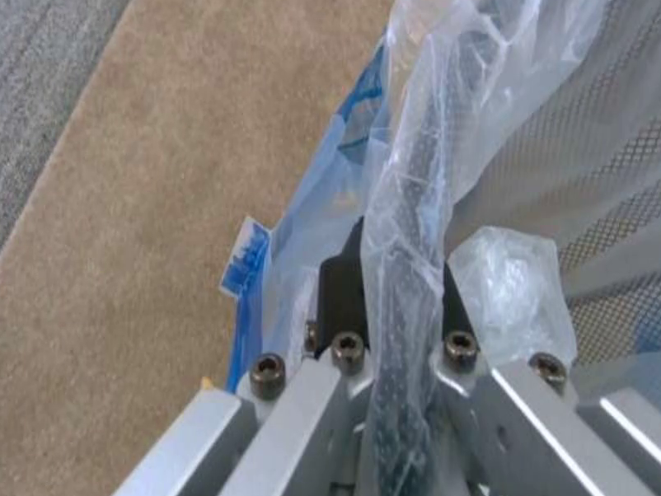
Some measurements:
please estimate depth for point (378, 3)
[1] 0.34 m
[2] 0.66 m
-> 2
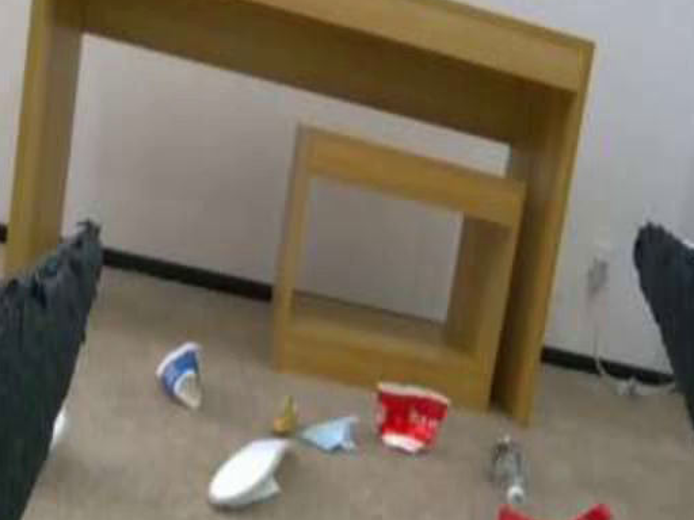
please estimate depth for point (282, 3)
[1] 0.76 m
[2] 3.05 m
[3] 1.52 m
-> 3
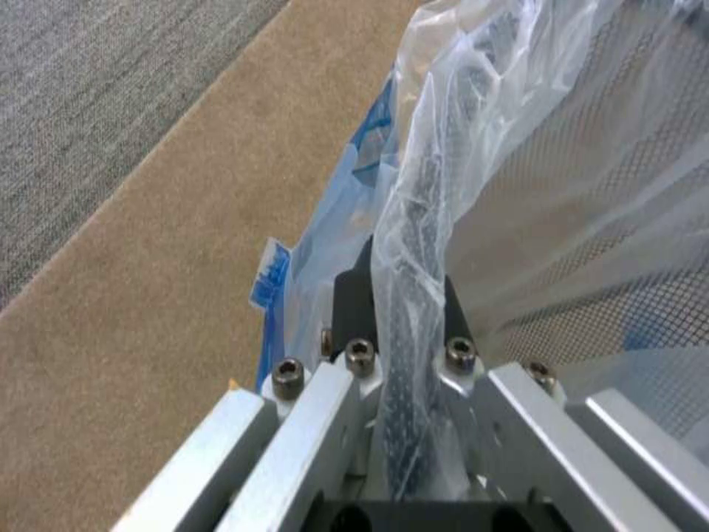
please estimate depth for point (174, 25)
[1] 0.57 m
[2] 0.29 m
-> 1
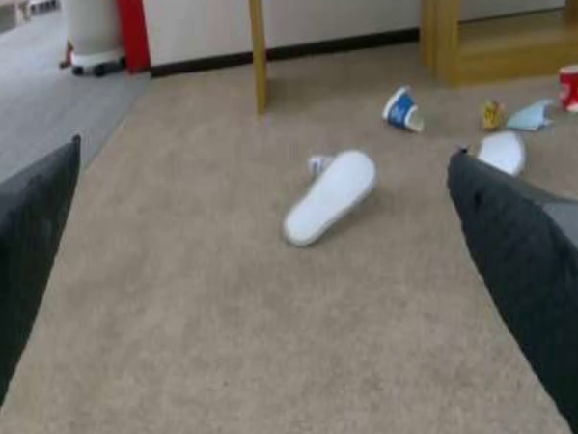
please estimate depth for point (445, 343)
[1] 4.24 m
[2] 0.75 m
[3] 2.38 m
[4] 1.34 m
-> 2
